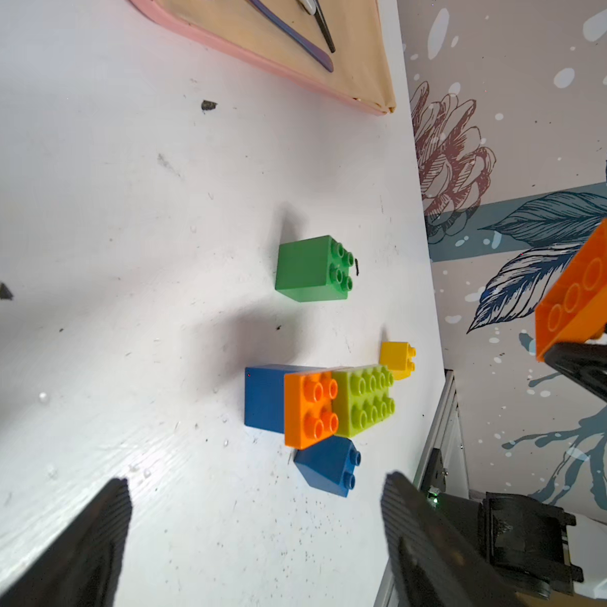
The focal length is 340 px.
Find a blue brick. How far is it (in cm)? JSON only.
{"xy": [327, 461], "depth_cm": 23.2}
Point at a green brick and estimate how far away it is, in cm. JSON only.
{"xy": [313, 277], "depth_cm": 21.6}
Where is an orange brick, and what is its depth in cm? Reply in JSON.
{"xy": [605, 277], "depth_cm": 13.2}
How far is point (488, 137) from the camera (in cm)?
57.7
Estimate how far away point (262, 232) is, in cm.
22.5
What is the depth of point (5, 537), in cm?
10.9
